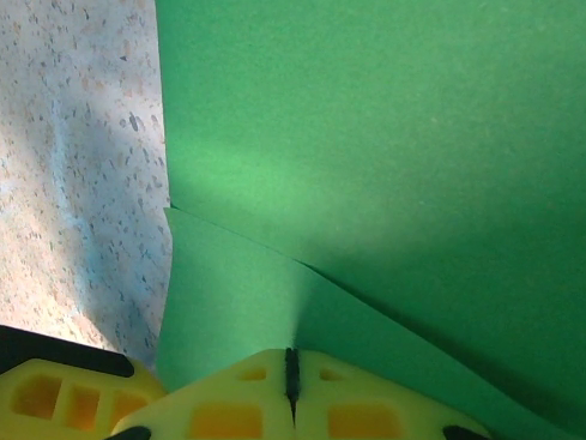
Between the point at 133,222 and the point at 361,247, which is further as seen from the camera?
the point at 133,222

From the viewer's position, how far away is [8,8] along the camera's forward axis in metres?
0.16

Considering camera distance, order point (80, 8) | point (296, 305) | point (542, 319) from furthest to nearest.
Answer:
point (80, 8) > point (296, 305) > point (542, 319)

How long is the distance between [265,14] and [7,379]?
0.10m

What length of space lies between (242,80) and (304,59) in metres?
0.02

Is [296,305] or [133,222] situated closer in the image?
[296,305]

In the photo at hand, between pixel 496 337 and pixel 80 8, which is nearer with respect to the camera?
pixel 496 337

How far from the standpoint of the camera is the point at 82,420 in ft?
0.39

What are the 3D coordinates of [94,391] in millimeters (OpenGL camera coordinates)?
(-51, -44, -121)

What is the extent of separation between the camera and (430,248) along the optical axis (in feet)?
0.22

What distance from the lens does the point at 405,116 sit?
6.5 centimetres

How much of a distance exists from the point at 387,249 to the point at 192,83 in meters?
0.06

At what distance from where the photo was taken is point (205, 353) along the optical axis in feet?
0.40

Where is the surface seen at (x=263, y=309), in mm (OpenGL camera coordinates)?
(-6, -19, -99)

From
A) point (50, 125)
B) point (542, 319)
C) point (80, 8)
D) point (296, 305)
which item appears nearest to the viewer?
point (542, 319)

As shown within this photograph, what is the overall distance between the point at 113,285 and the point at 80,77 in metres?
0.07

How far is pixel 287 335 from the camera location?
0.10 m

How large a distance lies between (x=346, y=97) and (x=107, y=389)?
0.10 meters

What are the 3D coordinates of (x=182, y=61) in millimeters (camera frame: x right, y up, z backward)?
(-24, 34, -99)

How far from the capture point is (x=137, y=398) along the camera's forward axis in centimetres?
12.6

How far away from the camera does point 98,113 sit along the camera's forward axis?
5.21 inches

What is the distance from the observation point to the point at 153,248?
5.05 inches

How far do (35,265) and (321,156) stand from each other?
185 millimetres
